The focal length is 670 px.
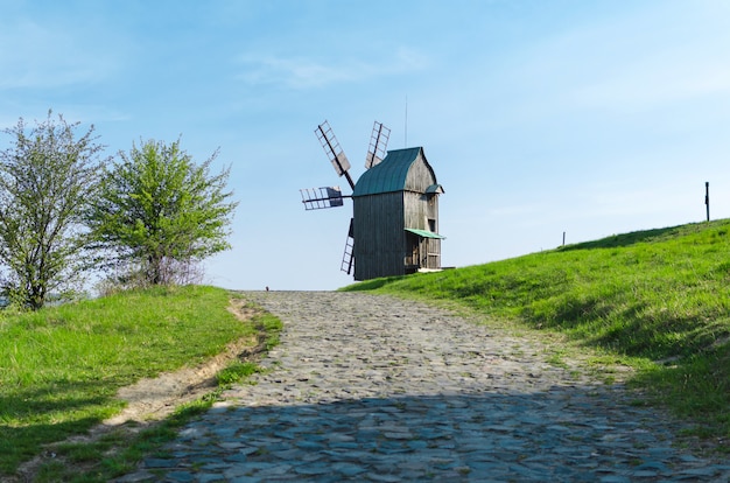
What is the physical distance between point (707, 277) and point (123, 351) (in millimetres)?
13979

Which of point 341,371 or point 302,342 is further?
point 302,342

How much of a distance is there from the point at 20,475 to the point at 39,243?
26.7 m

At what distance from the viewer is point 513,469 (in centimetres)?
613

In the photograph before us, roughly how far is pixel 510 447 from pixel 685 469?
161cm

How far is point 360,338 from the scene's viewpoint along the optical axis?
1445 cm

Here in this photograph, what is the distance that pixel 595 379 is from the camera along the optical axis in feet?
35.1

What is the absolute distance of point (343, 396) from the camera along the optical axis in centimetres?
923

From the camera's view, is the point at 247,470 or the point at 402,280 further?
the point at 402,280

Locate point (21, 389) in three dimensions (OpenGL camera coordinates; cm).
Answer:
(-515, -221, -1011)

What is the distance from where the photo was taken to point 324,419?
26.1ft

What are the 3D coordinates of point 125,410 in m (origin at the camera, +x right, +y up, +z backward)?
(-3.23, -2.27, -9.08)

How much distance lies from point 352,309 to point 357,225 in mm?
22809

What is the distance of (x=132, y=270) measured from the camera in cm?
2355

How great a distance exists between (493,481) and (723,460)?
257cm

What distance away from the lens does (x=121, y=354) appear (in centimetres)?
1285

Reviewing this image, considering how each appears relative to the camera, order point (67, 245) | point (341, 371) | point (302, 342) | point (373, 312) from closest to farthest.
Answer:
point (341, 371), point (302, 342), point (373, 312), point (67, 245)

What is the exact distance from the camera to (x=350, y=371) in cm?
1102

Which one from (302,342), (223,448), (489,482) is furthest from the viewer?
(302,342)

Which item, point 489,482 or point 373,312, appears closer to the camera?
point 489,482

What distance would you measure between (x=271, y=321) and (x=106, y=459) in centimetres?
1035

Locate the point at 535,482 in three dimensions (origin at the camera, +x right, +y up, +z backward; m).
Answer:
(1.47, -2.07, -5.80)

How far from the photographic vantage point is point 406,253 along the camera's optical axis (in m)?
40.2
